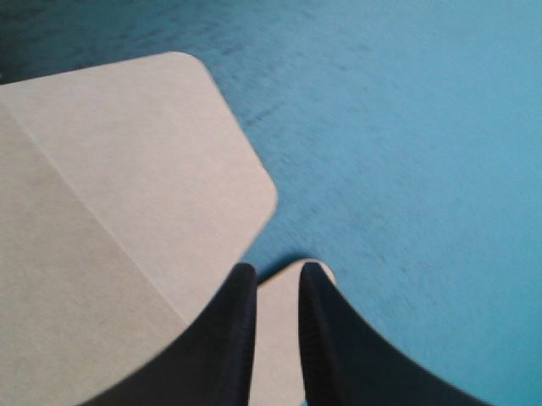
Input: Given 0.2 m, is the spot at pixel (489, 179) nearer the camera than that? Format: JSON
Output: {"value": false}
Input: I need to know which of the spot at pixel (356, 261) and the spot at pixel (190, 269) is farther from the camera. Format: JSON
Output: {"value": "spot at pixel (356, 261)"}
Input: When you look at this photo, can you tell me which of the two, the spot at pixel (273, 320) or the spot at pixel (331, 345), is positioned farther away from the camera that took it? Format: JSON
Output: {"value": "spot at pixel (273, 320)"}
